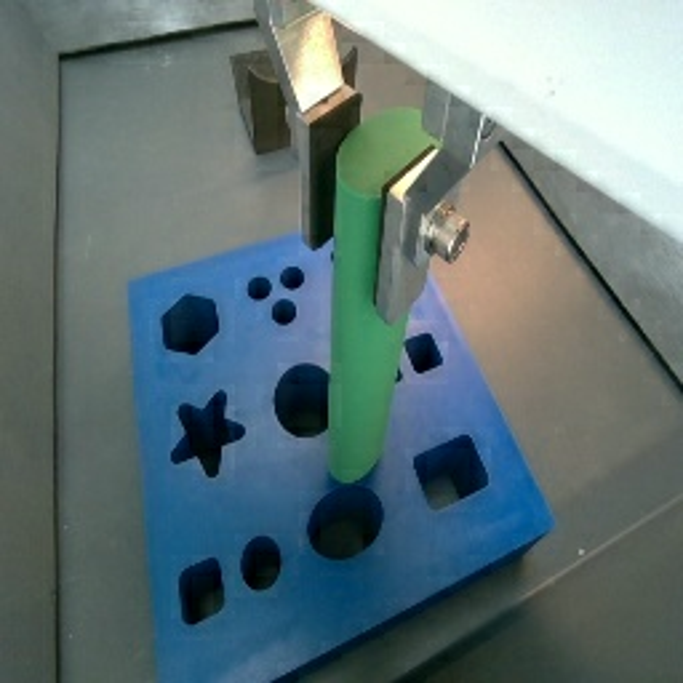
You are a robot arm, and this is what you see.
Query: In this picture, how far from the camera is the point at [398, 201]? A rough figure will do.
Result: 11 cm.
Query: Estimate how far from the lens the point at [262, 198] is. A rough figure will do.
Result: 44 cm.
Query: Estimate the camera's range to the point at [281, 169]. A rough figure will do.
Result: 46 cm.
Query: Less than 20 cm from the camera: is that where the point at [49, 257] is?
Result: Nope.
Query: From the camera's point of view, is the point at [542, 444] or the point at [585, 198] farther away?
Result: The point at [585, 198].
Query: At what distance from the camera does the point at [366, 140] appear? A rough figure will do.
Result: 14 cm.
